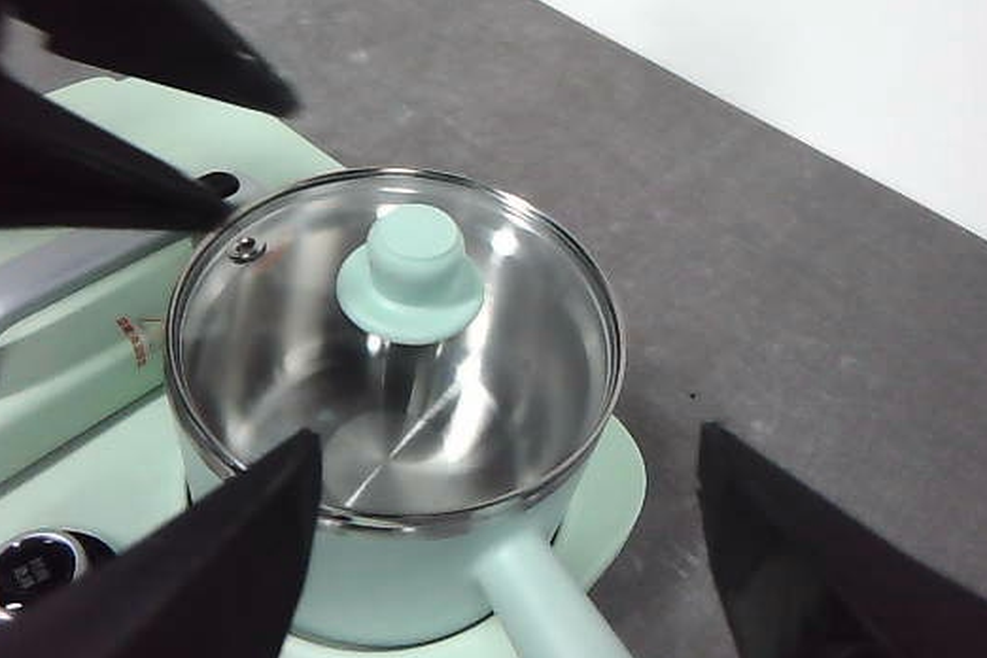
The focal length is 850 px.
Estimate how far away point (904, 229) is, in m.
0.63
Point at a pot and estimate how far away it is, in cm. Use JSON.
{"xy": [407, 314], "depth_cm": 27.7}
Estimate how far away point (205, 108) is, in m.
0.46
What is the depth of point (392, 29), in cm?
72.4
